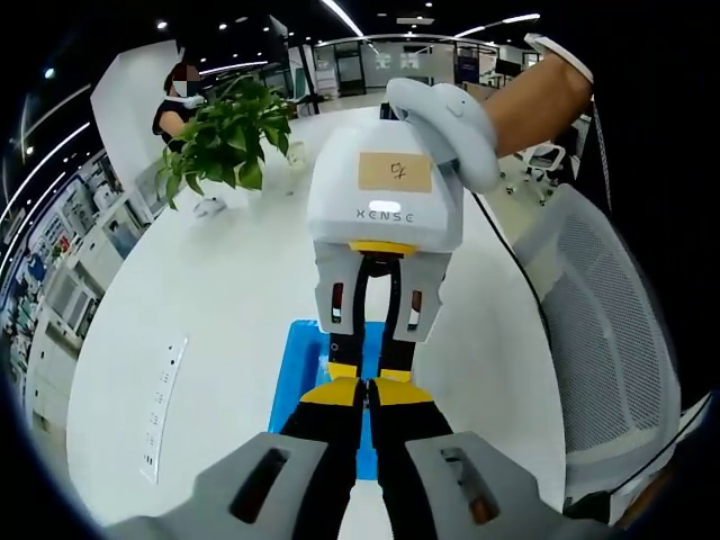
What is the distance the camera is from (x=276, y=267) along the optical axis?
408 millimetres

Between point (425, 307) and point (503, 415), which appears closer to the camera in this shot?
point (425, 307)

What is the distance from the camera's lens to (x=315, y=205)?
3.18 inches

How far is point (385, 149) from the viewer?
0.077 meters

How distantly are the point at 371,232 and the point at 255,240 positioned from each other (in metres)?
0.460

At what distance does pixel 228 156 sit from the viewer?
42.3cm

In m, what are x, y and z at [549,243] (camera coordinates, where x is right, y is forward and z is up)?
(0.313, 0.313, 0.047)

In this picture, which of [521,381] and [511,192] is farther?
[511,192]

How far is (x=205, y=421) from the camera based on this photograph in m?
0.226

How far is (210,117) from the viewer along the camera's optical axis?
386 millimetres

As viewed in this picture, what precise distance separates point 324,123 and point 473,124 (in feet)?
4.383

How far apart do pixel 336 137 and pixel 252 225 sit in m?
0.501

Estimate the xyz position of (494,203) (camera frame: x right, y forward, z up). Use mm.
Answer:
(1054, 1681, 558)

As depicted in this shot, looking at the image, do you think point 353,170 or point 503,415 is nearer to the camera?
point 353,170

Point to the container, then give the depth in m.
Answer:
[297,366], 0.257 m

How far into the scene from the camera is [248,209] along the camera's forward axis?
1.865 feet

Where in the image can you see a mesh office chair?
(613,326)

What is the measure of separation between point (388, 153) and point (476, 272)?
323mm

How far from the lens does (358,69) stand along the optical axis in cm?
429.4
